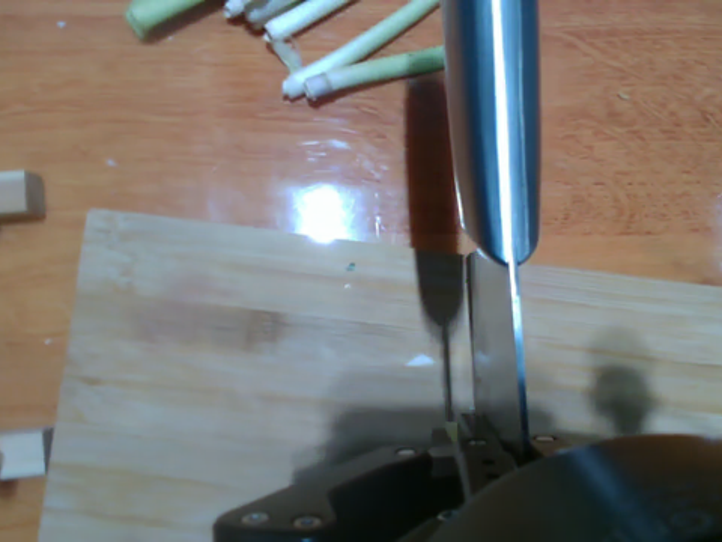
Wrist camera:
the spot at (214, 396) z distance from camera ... 29.9 centimetres.
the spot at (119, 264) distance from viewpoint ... 30.1 centimetres.
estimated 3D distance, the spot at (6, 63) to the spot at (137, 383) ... 16.3 centimetres.
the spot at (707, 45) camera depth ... 33.5 centimetres.
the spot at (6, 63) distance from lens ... 32.3 centimetres.
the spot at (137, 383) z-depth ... 29.8 centimetres.
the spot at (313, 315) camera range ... 30.3 centimetres.
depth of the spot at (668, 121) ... 33.2 centimetres.
